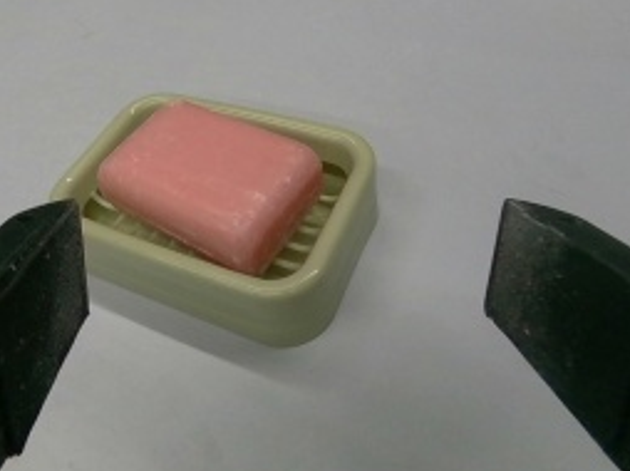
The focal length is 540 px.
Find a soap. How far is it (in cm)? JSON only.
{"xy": [212, 182], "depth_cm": 19.5}
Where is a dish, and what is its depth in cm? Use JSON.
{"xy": [301, 296], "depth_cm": 17.8}
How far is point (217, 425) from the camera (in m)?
0.184
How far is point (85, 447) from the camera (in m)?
0.187
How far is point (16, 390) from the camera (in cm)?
7.1
